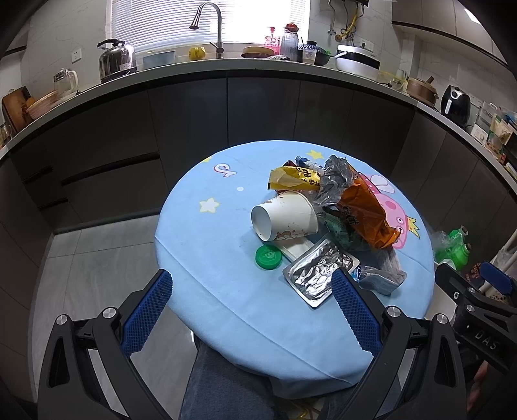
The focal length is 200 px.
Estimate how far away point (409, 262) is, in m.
0.268
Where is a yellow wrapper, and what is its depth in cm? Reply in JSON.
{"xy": [286, 177], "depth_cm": 30.4}
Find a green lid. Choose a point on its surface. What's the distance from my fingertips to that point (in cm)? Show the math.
Where the fingertips would meet: pixel (253, 269), depth ≈ 13.1 cm
Green lid: pixel (268, 256), depth ≈ 27.2 cm
Forward = object depth − fingertip depth = 27.2 − 13.1 = 14.1 cm
Right of the fingertips ≈ 2.0 cm
Down from the fingertips ≈ 1.9 cm
Distance = √(forward² + right² + down²) = √(14.1² + 2.0² + 1.9²) = 14.4 cm
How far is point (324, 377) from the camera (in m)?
0.162
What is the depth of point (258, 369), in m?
0.174
